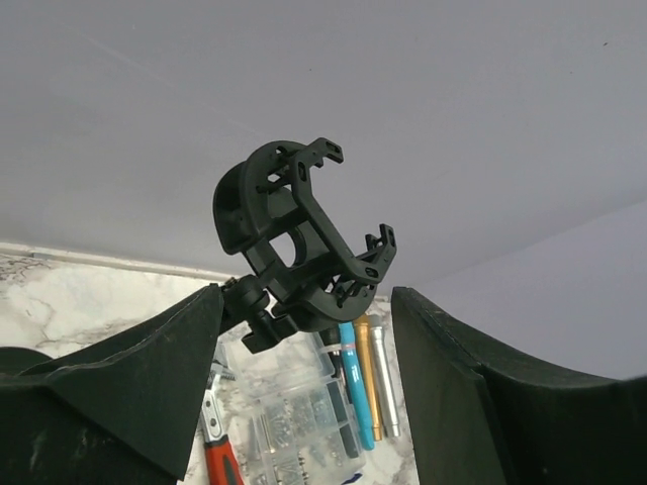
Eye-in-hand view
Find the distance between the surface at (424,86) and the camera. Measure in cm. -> About 31.4 centimetres from the camera.
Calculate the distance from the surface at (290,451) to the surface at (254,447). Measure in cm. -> They're about 6.3 centimetres apart.
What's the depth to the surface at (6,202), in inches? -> About 12.3 inches.
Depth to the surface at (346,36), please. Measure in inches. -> Somewhere near 9.9 inches.
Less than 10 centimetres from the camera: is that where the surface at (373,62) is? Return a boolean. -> False
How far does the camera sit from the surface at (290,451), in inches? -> It's roughly 20.4 inches from the lens.
